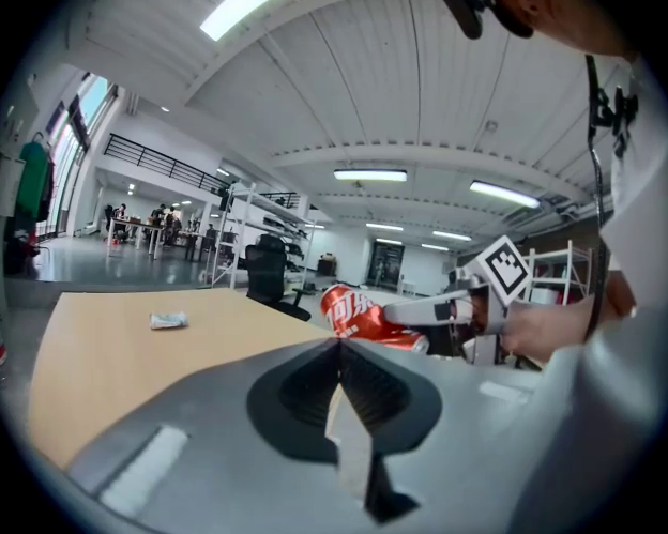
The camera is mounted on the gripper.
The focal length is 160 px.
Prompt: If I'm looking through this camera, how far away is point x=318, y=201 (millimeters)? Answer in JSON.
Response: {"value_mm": 4335}

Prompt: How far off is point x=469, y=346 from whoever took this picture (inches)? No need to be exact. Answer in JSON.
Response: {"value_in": 6}

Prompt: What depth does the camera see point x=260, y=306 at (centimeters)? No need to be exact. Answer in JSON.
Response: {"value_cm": 88}

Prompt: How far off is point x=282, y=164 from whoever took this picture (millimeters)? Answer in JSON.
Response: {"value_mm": 2553}

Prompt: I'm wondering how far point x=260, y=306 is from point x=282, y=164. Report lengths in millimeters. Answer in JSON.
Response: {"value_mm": 2747}

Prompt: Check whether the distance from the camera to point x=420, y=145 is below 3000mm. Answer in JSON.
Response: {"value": true}

